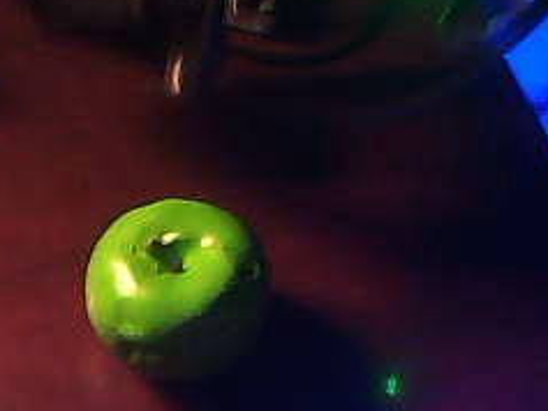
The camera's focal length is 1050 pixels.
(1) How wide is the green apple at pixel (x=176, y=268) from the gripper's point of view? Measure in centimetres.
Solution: 7.8cm
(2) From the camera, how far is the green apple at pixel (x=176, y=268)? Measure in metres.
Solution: 0.449m
